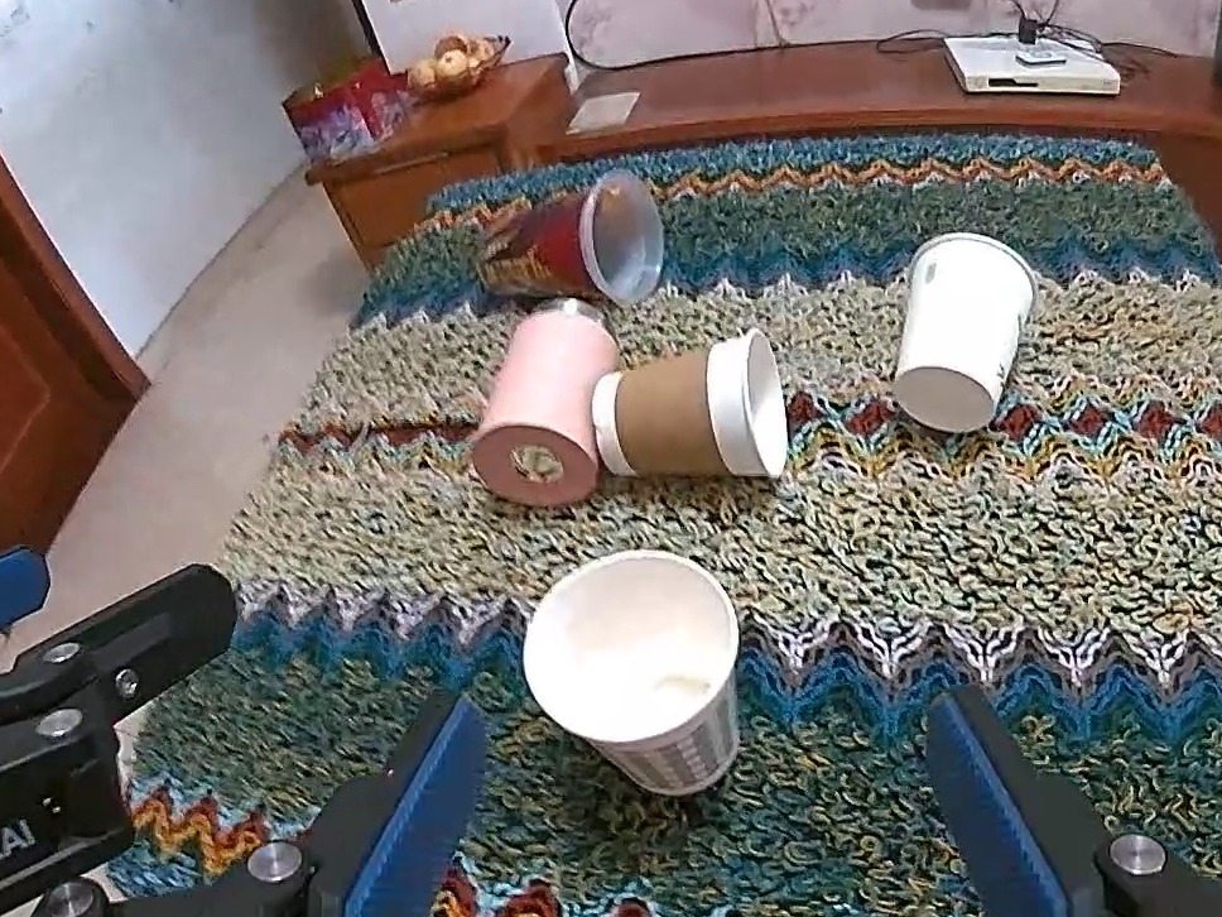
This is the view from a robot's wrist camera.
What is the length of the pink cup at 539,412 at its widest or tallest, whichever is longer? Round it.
11 cm
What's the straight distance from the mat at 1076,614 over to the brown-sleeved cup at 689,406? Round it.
20 cm
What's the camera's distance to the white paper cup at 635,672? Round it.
25 cm
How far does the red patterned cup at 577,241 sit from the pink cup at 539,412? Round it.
15 cm
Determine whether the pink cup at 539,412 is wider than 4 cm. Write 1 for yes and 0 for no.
1
